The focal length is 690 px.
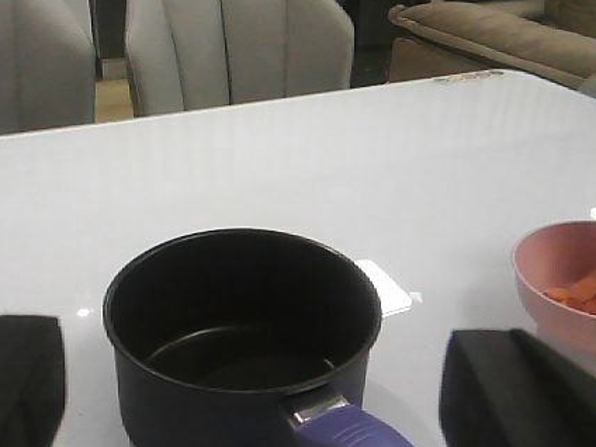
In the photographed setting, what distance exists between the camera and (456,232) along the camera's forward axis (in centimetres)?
68.6

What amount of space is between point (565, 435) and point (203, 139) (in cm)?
79.6

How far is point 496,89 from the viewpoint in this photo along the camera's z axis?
1.086 meters

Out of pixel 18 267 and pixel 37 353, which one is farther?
pixel 18 267

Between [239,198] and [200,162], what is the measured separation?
0.101 metres

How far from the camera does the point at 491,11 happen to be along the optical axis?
1.757 meters

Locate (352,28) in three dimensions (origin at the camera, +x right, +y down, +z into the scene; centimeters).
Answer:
(10.8, -38.9, 138.0)

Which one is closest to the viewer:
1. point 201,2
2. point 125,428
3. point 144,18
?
point 125,428

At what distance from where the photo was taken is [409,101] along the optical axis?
1.016 metres

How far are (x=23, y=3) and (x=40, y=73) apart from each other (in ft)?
0.408

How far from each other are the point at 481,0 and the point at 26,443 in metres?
2.144

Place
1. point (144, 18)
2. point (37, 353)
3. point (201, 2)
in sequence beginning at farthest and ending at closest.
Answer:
point (201, 2) > point (144, 18) > point (37, 353)

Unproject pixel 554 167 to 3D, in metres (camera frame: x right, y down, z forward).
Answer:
(0.300, -0.066, 0.833)

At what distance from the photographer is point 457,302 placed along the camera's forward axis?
57.9cm

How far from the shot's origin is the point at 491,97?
104.5cm

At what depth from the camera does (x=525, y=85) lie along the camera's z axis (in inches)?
43.58

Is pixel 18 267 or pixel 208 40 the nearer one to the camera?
pixel 18 267

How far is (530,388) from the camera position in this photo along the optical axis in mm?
97

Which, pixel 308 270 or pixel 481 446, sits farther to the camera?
pixel 308 270

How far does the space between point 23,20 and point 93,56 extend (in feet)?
0.456

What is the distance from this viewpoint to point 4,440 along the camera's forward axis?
82mm

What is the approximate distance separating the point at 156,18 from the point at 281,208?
2.325 ft

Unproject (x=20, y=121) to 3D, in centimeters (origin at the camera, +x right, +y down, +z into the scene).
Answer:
(-51.6, -18.9, 125.5)
